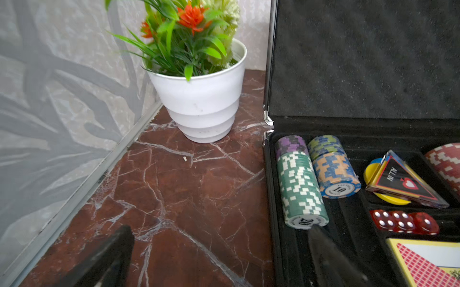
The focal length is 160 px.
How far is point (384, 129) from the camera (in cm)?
21.2
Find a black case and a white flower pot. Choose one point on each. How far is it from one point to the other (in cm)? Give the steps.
Black case: pixel (363, 82), depth: about 21.0 cm
White flower pot: pixel (200, 102), depth: about 18.3 cm
Gap across the image: about 21.0 cm
Depth gap = 21.0 - 18.3 = 2.7 cm
Total distance = sqrt(gap across the image^2 + depth gap^2) = sqrt(21.0^2 + 2.7^2) = 21.2 cm
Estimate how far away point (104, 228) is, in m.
0.183
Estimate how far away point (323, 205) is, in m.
0.151
